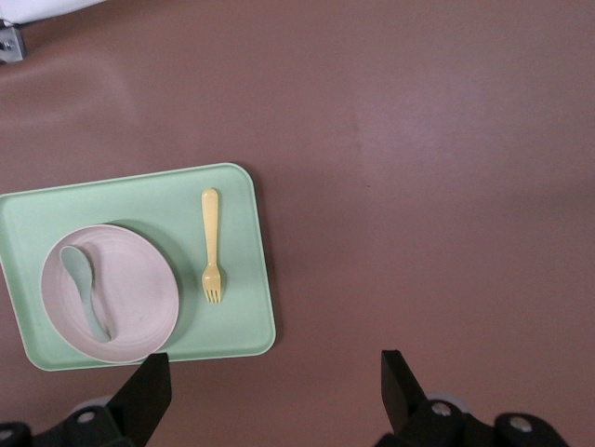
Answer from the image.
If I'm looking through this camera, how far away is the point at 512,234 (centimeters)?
45.0
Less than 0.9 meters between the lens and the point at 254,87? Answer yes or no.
yes
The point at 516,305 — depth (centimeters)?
46.7
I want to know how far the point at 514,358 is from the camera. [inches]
18.9
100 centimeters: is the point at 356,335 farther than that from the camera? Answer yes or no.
no
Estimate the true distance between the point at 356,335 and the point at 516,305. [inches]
8.4
